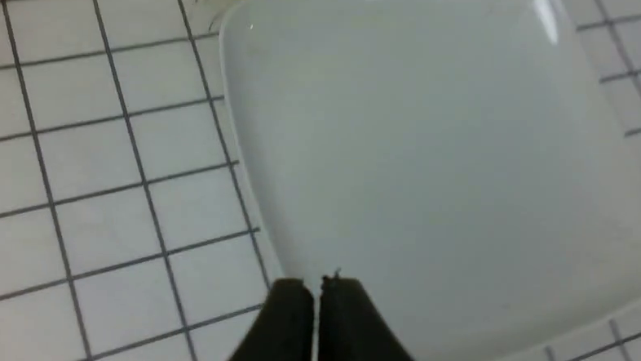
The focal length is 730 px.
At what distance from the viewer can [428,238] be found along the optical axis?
41.2 centimetres

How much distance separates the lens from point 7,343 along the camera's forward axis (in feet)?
1.131

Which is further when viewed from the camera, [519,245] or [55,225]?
[519,245]

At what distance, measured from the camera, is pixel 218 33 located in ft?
1.382

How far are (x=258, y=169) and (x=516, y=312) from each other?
163mm

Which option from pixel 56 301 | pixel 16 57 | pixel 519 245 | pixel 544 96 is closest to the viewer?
pixel 56 301

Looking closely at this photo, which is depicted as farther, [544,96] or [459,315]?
[544,96]

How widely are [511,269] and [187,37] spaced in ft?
0.741

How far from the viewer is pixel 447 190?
42.5 cm

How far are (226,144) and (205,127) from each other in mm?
15

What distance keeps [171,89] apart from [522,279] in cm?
22.3

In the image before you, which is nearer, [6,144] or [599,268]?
[6,144]

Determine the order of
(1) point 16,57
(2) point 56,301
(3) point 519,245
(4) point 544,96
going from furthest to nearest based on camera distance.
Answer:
(4) point 544,96, (3) point 519,245, (1) point 16,57, (2) point 56,301

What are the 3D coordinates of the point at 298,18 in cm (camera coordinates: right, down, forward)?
(-1.2, -9.4, 42.2)

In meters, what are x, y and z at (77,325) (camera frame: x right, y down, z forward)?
(-0.117, 0.070, 0.356)

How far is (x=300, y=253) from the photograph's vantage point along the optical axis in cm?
38.8

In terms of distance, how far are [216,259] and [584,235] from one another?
217 mm

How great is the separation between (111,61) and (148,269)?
11.7 centimetres

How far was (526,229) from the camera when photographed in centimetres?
43.2

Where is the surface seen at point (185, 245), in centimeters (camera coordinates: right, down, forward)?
(-7.0, 3.3, 38.0)

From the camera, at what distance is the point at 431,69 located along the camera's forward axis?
44.7 cm

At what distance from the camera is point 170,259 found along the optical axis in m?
0.377

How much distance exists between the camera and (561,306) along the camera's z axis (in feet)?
1.389
